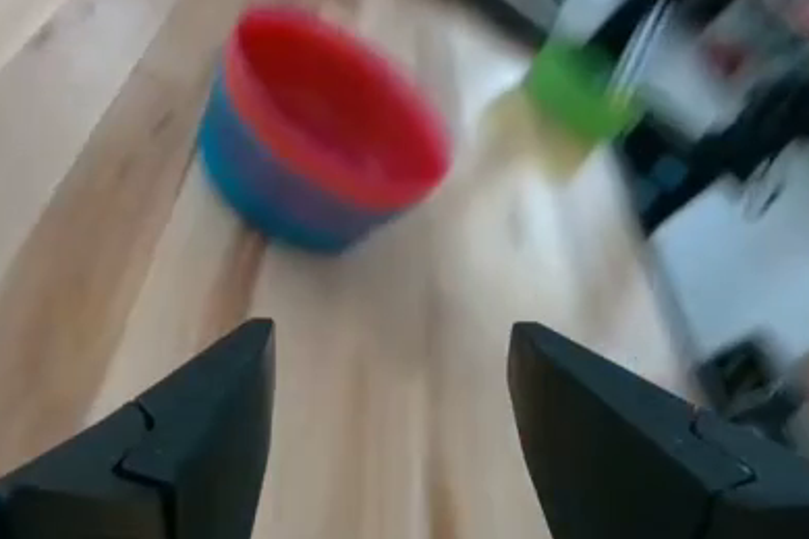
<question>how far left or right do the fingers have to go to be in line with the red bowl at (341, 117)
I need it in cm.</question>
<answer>left by 1.2</answer>
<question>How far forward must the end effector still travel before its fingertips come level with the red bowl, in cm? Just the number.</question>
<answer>27.4</answer>
